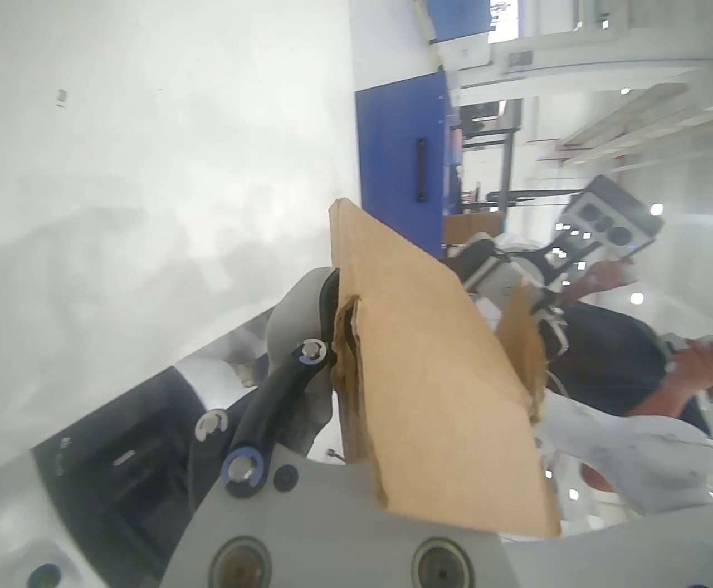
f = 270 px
How far away from the viewer does the point at (x=126, y=539) sit? Don't use digits.
Four hundred sixty-three millimetres

How far away from the viewer does the point at (x=366, y=43) sit? Don't use digits.
Two thousand one hundred ninety-five millimetres

How far away from the viewer does the point at (x=316, y=82) sit? Don't use digits.
Four hundred twenty millimetres

